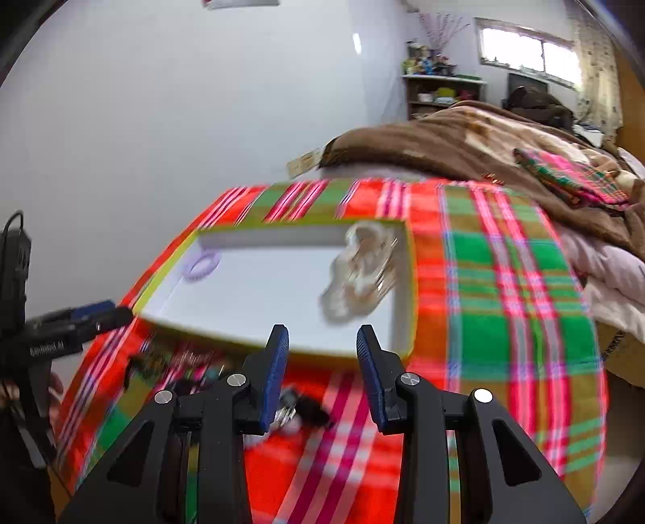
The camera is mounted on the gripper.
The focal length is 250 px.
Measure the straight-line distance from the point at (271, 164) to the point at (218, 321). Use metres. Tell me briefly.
I get 1.01 m.

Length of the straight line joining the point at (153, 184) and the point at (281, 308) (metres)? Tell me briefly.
My estimate is 0.81 m.

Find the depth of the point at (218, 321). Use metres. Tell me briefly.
0.23 m, roughly.

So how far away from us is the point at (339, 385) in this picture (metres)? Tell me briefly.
It's roughly 0.16 m from the lens.

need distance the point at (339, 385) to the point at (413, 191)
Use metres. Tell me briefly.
About 0.29 m, straight-line.

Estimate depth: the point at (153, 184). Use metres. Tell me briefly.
I'd estimate 0.70 m.

